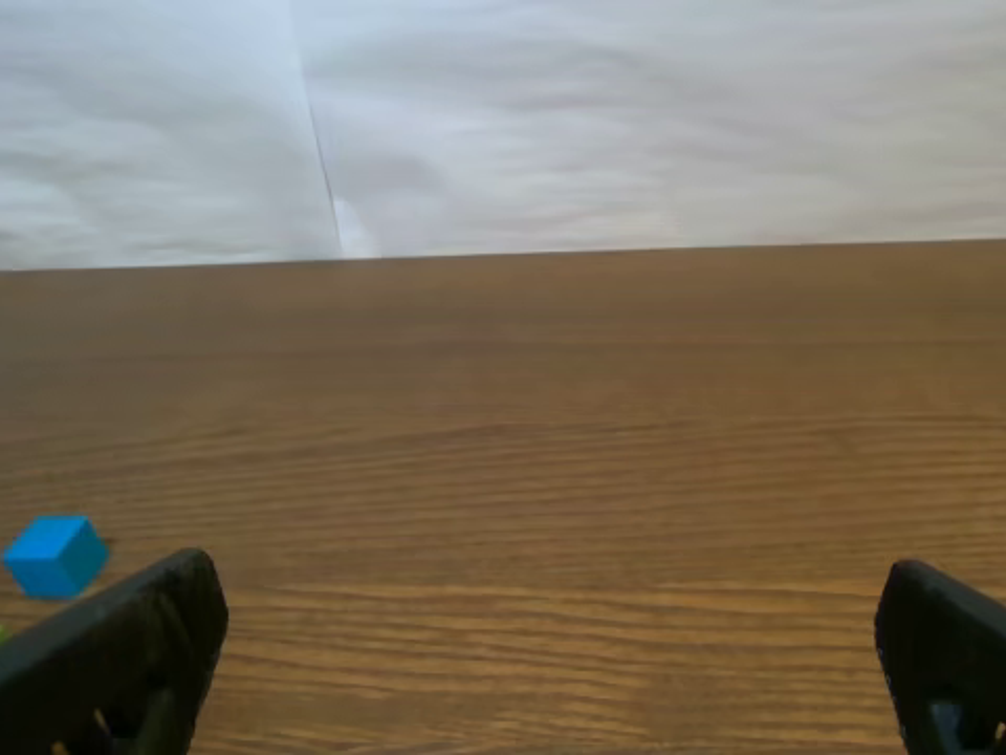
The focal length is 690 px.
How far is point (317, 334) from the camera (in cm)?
52.3
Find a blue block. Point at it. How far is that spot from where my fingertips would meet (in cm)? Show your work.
Where the fingertips would meet: at (548, 596), depth ≈ 9.9 cm
Blue block: at (57, 552), depth ≈ 31.1 cm
Forward = object depth − fingertip depth = 31.1 − 9.9 = 21.2 cm
Right of the fingertips ≈ -22.3 cm
Down from the fingertips ≈ 4.6 cm
Straight-line distance = √(forward² + right² + down²) = √(21.2² + (-22.3)² + 4.6²) = 31.1 cm
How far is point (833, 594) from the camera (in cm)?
30.1
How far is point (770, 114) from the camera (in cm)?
55.0
